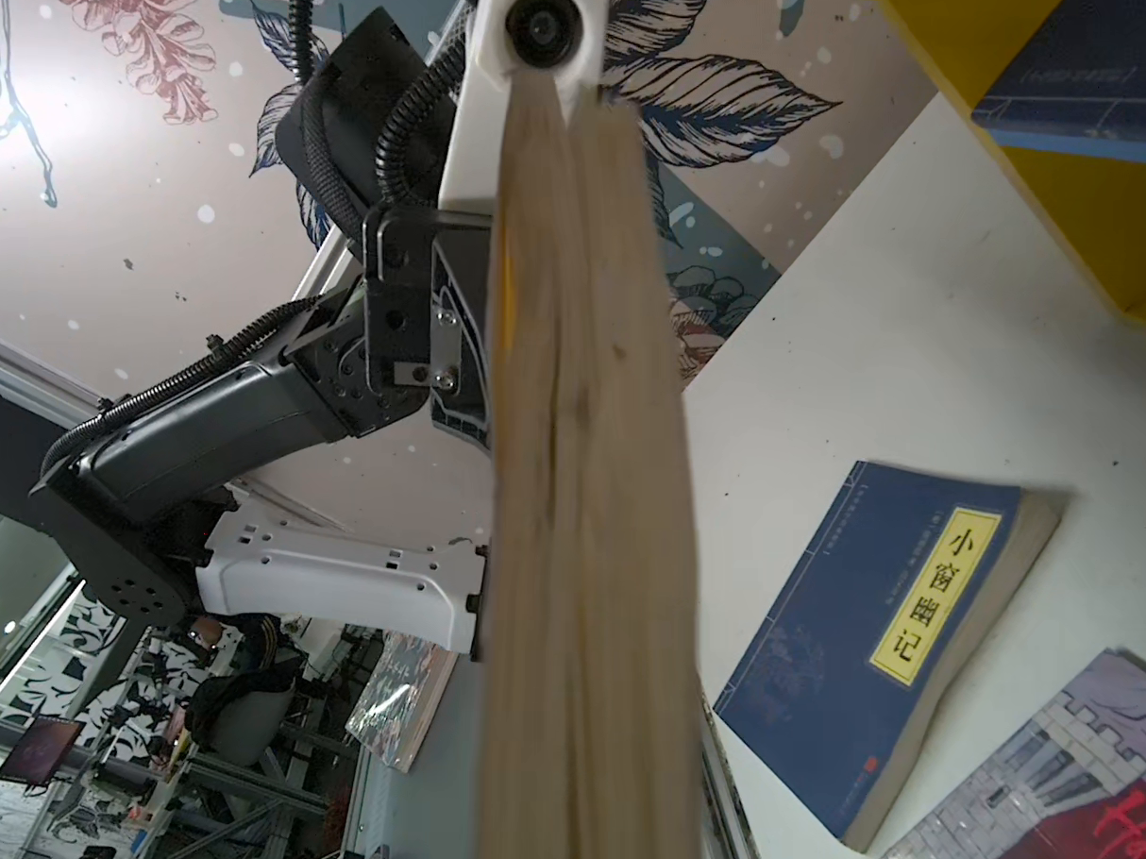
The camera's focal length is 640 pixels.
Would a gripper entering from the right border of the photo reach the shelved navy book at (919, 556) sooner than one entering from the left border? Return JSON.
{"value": "yes"}
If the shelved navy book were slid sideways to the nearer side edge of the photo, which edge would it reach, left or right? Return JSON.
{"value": "right"}
